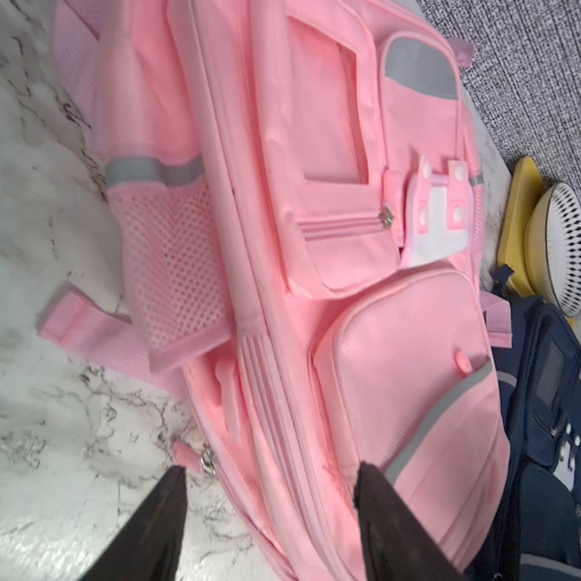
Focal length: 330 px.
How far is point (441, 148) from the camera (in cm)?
25.0
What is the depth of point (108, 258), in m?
0.183
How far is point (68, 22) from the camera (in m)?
0.174
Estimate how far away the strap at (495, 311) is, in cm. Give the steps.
Physical span ≈ 6.0 cm
Endpoints: (494, 293), (499, 346)
Apparent span = √((499 − 494)² + (346 − 293)²) = 53 px
Distance from the camera = focal length × physical span ÷ apparent span = 330 × 6.0 ÷ 53 = 37.4 cm
